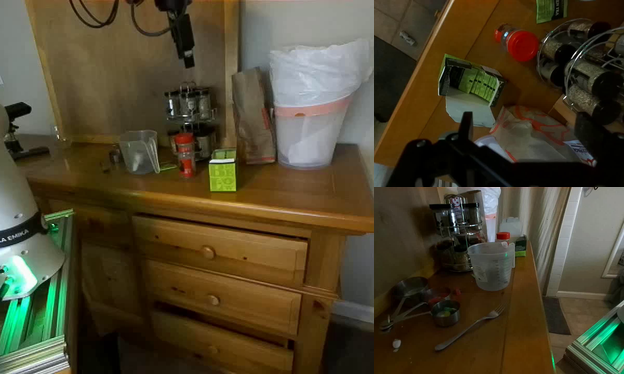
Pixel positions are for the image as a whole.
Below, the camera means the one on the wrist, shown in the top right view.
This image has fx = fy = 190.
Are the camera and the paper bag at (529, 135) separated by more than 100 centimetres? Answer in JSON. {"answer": false}
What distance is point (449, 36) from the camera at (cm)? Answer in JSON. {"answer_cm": 42.6}
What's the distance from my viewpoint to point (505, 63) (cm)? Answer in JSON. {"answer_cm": 49.2}
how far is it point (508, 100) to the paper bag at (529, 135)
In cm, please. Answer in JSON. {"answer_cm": 14.9}
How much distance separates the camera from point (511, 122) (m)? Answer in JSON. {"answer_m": 0.494}
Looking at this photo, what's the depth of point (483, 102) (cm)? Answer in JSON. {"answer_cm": 44.4}
